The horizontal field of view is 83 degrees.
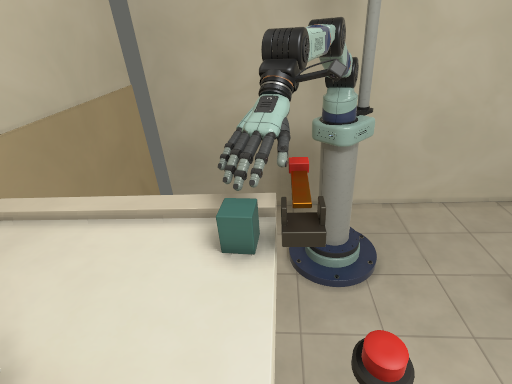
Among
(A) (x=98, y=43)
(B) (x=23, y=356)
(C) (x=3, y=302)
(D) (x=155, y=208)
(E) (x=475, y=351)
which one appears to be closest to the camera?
(B) (x=23, y=356)

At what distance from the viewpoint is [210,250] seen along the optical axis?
16.94 inches

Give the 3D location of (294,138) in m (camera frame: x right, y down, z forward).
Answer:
(0.254, -0.352, 1.922)

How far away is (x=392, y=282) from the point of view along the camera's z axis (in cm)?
147.2

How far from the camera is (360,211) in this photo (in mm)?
2040

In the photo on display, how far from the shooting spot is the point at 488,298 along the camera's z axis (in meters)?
1.352

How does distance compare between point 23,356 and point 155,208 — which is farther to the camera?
point 155,208

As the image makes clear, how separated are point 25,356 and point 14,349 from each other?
0.065 ft

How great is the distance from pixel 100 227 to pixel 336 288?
4.085 ft

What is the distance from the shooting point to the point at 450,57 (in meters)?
1.626

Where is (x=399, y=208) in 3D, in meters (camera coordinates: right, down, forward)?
(1.003, 0.115, 2.040)

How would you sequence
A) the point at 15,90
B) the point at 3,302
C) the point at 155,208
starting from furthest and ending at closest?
the point at 15,90 > the point at 155,208 > the point at 3,302

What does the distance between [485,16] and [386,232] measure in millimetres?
1265

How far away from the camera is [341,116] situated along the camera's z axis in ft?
3.952

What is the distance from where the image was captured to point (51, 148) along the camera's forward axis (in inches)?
39.26

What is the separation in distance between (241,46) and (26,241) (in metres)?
1.537

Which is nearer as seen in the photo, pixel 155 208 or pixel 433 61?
pixel 155 208

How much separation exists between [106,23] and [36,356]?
4.820 feet

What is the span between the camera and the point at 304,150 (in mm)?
1958

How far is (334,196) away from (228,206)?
1.068 meters

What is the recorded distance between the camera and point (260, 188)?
212.6cm

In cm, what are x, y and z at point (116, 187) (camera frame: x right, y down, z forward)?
(-65.8, -2.1, 137.6)

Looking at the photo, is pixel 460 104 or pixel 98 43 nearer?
pixel 98 43
